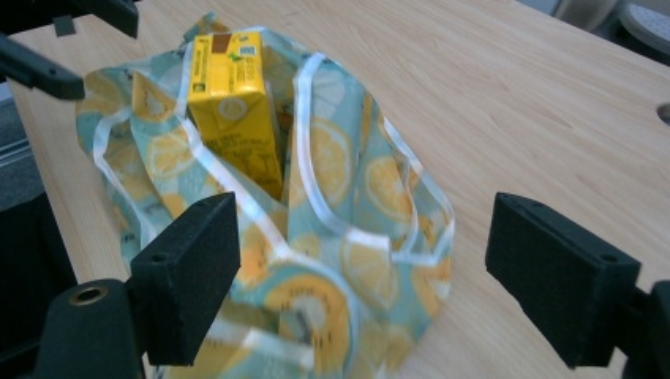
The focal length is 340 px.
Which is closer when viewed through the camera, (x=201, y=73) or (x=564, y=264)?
(x=564, y=264)

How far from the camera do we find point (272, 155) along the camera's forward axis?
0.202 meters

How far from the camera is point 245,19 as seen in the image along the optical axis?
43.6cm

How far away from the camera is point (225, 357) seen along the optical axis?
15.5 cm

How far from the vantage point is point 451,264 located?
23.7 cm

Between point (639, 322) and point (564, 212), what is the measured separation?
239 millimetres

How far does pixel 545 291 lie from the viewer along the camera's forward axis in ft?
0.251

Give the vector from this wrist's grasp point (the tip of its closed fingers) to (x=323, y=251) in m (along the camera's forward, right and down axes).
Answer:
(0.050, -0.014, 0.023)

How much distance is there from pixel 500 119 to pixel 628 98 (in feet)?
0.487

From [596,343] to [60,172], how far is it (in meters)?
0.356

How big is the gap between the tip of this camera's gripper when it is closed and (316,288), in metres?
0.058

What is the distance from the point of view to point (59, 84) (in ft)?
0.579

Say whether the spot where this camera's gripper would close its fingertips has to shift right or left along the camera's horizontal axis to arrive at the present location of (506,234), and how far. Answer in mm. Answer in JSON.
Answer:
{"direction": "right", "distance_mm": 37}

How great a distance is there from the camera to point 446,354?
0.202 meters

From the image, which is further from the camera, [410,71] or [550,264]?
[410,71]

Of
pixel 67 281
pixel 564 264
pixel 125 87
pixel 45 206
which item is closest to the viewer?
pixel 564 264

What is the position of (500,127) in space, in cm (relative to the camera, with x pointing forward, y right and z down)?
(32.2, 15.6, -5.8)

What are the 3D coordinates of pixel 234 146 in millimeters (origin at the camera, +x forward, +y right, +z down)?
(193, -56, -24)

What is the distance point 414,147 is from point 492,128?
0.081 m

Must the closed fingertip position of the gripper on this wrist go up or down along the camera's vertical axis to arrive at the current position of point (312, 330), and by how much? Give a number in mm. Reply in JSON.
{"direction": "down", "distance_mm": 56}

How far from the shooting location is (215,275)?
0.084m

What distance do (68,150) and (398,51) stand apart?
13.66 inches

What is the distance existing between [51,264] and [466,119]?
40.1 cm

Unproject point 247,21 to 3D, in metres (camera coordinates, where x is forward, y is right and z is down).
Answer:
(0.434, -0.111, -0.213)

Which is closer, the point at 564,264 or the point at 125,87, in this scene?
the point at 564,264

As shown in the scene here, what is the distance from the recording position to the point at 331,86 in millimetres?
186

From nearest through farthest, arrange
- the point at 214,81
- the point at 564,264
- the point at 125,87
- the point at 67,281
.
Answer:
the point at 564,264 → the point at 214,81 → the point at 125,87 → the point at 67,281
